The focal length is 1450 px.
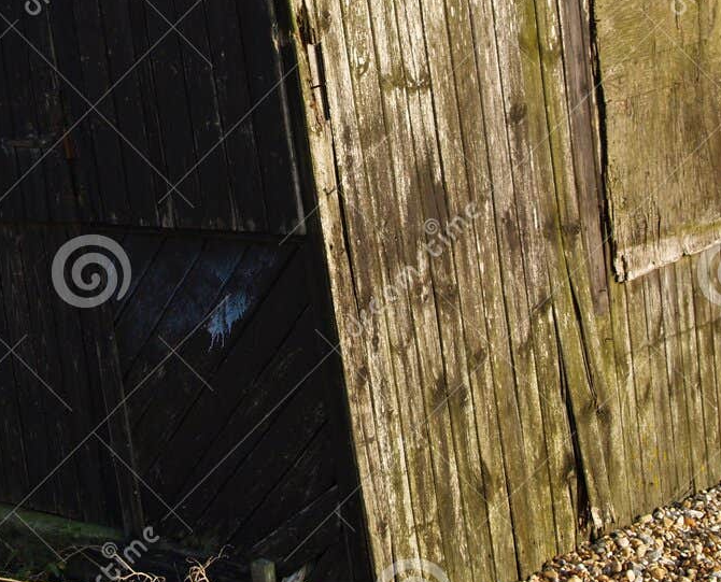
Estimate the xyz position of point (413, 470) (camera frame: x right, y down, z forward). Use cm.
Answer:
(20, 68, 567)

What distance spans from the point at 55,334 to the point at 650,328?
111 inches

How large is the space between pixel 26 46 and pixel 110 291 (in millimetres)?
1089

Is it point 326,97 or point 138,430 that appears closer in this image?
point 326,97

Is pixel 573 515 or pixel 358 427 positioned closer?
pixel 358 427

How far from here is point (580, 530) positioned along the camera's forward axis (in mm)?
6674

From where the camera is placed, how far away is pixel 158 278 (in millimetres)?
5847

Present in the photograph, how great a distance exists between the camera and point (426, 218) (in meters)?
5.69

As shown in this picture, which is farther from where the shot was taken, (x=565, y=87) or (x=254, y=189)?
(x=565, y=87)

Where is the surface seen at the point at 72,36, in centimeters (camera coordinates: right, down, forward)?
(-117, -104, 577)

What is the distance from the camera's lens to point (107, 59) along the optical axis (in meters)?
5.67

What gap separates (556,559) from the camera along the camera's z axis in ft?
21.4

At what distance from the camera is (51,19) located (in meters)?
5.82

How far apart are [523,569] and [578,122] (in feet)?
6.40

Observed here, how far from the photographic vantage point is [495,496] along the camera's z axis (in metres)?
6.13

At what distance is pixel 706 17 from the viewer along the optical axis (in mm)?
7314

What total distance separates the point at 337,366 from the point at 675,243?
2.51 m

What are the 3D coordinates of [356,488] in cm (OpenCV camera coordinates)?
(-2, 72, 543)

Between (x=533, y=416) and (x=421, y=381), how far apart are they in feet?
2.69

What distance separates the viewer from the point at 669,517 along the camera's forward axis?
718 centimetres

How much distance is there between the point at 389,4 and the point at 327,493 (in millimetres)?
1857
